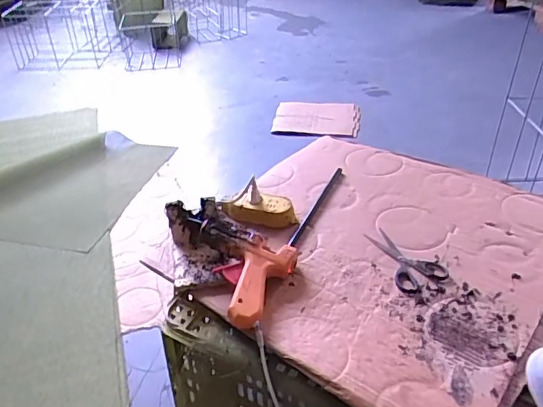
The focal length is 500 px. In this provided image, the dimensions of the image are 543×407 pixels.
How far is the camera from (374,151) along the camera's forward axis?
1.076m

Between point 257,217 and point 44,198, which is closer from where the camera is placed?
point 257,217

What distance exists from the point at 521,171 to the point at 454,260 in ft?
2.939

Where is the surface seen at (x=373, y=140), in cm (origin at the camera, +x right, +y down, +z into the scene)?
(37.9, -23.5, 187.0)

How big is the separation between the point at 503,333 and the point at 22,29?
262.8 centimetres

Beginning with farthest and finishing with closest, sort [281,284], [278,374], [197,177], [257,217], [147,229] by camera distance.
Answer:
[197,177], [147,229], [257,217], [281,284], [278,374]

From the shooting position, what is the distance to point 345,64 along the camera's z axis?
2.375m

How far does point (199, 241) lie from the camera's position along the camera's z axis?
823mm

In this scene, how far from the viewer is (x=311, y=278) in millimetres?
769

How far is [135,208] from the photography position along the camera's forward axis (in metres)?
1.472

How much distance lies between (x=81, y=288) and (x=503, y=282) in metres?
0.942

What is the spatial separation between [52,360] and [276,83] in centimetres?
152.1

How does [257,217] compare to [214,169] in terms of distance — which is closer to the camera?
[257,217]

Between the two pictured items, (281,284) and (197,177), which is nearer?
(281,284)

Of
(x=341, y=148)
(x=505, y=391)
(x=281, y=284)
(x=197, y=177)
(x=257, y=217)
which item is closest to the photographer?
(x=505, y=391)

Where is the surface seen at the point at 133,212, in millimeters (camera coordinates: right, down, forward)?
(-407, 26, 1458)

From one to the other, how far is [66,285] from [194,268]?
598mm

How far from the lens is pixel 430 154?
1.897 metres

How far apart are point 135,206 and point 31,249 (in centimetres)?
30.5

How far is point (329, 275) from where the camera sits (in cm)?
77.3

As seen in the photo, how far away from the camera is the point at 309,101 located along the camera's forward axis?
201.3 centimetres

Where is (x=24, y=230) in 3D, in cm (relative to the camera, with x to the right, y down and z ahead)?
(-70.5, 7.8, 140.1)

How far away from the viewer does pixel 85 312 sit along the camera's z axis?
1.149m
